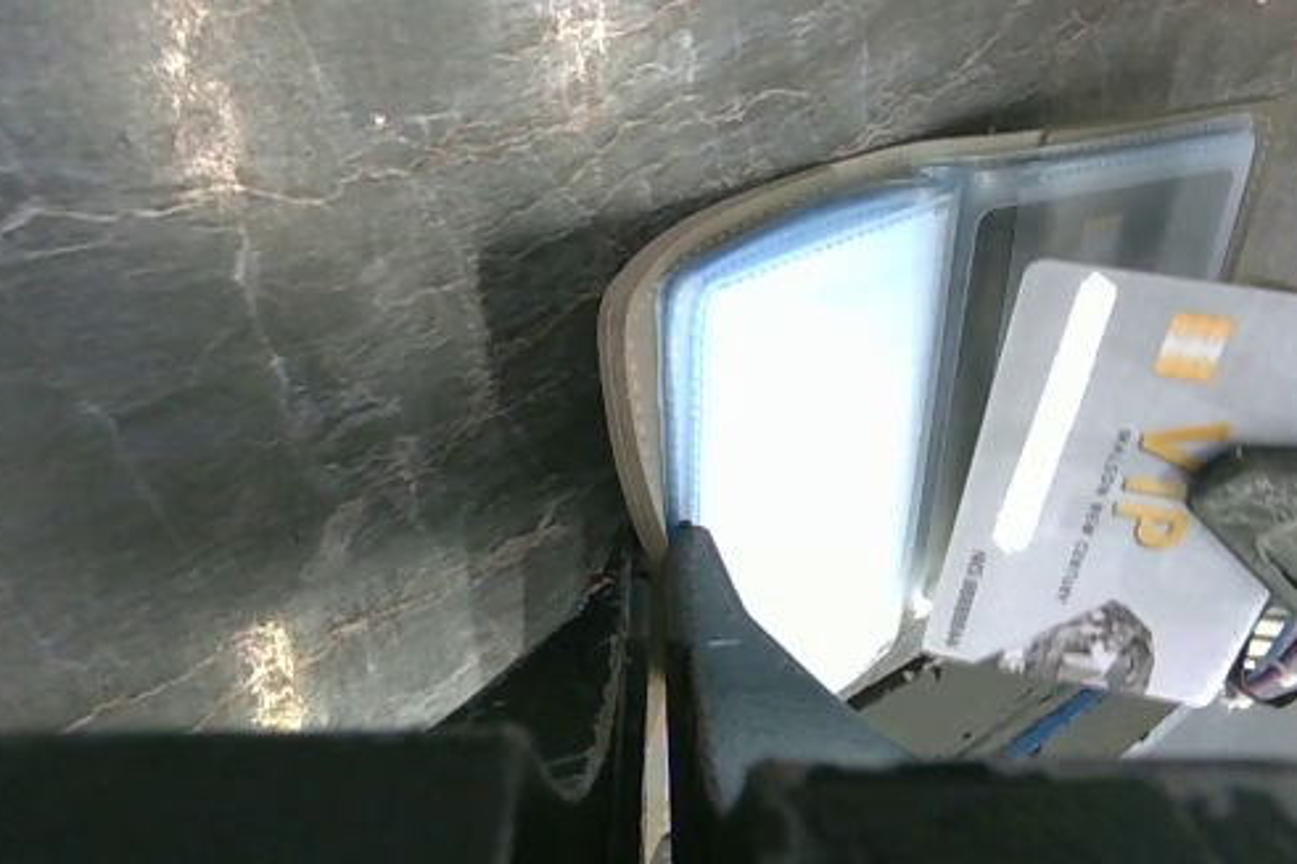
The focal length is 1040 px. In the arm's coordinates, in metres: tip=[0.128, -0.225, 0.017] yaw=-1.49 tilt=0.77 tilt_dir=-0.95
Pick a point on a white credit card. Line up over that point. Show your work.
White credit card: pixel (1084, 577)
Where the gripper would land: (608, 523)
Gap right in the image ≈ 0.074 m
Gap up in the image ≈ -0.022 m
Image right, in the arm's axes = (cos(yaw), sin(yaw)) = (cos(-1.49), sin(-1.49)) = (0.081, -0.997)
Image up, in the arm's axes = (-sin(yaw), cos(yaw)) = (0.997, 0.081)
Move = gap right × image right + gap up × image up = 0.074 × (0.081, -0.997) + (-0.022) × (0.997, 0.081) = (-0.016, -0.076) m
Target = tip + move = (0.128, -0.225) + (-0.016, -0.076) = (0.112, -0.301) m
Distance to move = √((-0.016)² + (-0.076)²) = 0.078 m
Lined up before the move (within 0.02 m)? 0.078 ≥ 0.02, so no
